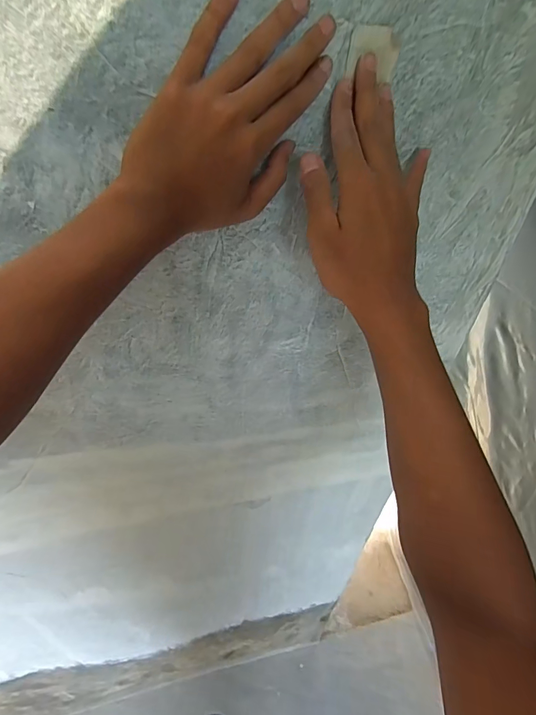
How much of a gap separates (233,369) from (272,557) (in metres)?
0.507

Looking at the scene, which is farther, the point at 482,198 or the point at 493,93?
the point at 482,198

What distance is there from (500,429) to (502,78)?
537 millimetres

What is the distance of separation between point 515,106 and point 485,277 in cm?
16.5

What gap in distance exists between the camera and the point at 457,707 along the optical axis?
0.221 meters

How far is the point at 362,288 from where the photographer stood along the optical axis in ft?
0.836

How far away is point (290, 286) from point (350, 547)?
68.7cm

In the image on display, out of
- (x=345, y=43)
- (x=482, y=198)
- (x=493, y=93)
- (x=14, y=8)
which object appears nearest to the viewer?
(x=14, y=8)

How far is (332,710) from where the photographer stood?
1121 mm

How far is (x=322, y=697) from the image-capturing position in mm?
1147

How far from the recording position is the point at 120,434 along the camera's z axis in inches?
17.06

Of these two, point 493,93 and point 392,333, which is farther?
point 493,93

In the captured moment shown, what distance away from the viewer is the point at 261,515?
62.4 cm

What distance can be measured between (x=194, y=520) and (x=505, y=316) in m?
0.578

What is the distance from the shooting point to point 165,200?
0.805 feet

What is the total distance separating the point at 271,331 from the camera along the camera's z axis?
15.52 inches

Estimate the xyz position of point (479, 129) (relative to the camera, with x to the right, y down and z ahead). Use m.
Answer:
(0.178, -0.192, 0.308)

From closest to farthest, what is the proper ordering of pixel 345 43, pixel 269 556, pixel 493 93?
pixel 345 43
pixel 493 93
pixel 269 556

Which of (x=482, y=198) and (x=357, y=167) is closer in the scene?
(x=357, y=167)

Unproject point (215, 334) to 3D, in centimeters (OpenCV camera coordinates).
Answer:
(-5.4, -2.4, 38.0)

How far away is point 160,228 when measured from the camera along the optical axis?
0.825 ft

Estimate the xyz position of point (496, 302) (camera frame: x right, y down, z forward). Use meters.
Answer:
(0.356, -0.086, 0.571)

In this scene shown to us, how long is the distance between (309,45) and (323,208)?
0.333ft
